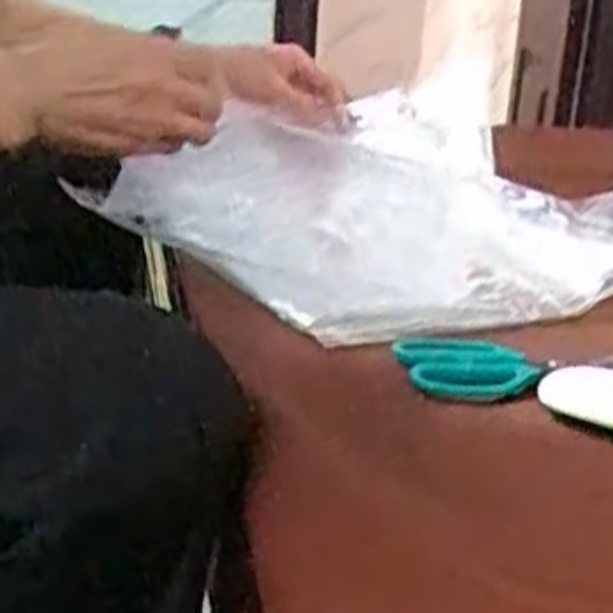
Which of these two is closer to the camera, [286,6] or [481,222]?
[481,222]

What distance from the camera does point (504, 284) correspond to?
0.833 metres

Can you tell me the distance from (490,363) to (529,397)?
42 millimetres

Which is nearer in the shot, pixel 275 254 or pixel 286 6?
pixel 275 254

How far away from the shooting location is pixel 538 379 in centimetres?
69.5

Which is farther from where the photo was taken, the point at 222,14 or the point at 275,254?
the point at 222,14

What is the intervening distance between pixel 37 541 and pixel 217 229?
0.956ft

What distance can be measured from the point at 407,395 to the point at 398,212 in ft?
0.735

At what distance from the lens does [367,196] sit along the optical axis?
0.842m

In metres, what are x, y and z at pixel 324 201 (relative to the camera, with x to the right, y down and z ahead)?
(0.014, -0.074, 0.845)

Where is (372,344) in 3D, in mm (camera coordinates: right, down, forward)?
(42, 24, 747)

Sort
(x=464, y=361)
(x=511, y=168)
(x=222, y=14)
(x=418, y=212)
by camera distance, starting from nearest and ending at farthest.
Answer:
(x=464, y=361), (x=418, y=212), (x=511, y=168), (x=222, y=14)

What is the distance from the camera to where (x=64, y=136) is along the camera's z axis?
74.7 cm

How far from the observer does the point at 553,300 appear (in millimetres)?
824

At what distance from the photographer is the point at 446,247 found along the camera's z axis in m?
0.918

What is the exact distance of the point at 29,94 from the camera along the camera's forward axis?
0.740 metres

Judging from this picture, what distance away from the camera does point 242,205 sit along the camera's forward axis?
921 millimetres

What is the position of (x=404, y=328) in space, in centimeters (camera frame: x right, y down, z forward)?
(6.3, 1.4, 75.2)

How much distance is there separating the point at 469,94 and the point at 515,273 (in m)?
0.299

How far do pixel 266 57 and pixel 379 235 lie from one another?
247 mm

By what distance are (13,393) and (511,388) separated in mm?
315

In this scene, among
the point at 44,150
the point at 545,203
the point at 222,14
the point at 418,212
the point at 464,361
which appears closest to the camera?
the point at 464,361

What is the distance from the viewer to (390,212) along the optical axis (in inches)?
33.88
